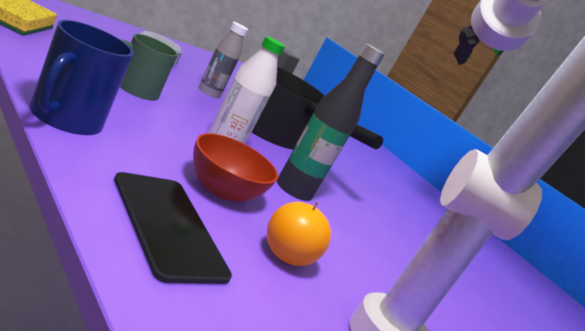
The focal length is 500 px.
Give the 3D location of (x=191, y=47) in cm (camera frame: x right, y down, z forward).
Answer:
(-24.1, -28.2, 120.2)

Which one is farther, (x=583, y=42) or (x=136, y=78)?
(x=136, y=78)

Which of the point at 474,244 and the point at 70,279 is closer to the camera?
the point at 70,279

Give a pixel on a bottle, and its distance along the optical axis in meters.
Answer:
(223, 61), 0.914 meters

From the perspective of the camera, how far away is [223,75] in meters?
0.927

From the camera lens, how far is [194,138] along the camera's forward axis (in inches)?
28.60

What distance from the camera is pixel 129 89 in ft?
2.468

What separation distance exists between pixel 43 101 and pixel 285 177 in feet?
1.082

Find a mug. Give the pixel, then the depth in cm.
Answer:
(147, 67), 74.0 cm

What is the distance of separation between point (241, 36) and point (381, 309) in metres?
0.592

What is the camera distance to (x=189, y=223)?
507 mm

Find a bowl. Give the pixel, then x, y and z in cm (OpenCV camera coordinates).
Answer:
[234,163], at (-7.6, -0.3, 66.4)

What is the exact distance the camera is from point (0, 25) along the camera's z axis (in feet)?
2.419

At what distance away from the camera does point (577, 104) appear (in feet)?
1.224

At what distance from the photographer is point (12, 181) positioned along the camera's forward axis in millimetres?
1488

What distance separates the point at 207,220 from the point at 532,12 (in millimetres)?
481

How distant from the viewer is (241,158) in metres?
0.665

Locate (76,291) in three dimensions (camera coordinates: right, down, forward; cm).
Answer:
(-17.2, 10.0, 40.0)

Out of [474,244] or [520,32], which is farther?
[520,32]

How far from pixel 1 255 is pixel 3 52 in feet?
2.440
